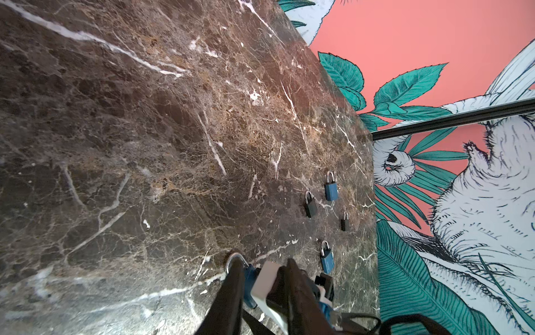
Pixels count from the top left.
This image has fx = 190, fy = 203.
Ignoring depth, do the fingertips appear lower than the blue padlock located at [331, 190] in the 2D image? yes
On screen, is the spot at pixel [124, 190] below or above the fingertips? above
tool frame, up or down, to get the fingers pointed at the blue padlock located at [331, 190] down
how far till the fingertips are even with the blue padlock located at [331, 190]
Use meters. 0.325 meters
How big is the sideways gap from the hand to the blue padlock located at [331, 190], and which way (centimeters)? 17.8 centimeters to the right
